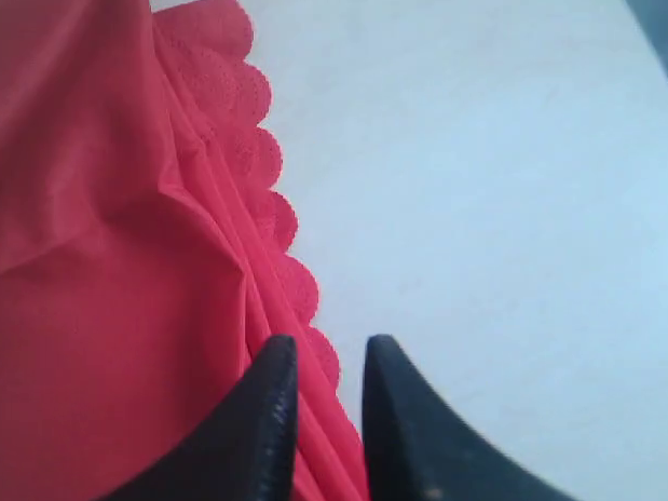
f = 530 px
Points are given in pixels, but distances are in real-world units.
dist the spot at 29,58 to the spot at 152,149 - 77 millimetres
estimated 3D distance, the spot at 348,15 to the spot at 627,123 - 135 millimetres
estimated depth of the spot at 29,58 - 215 millimetres
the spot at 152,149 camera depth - 190 millimetres
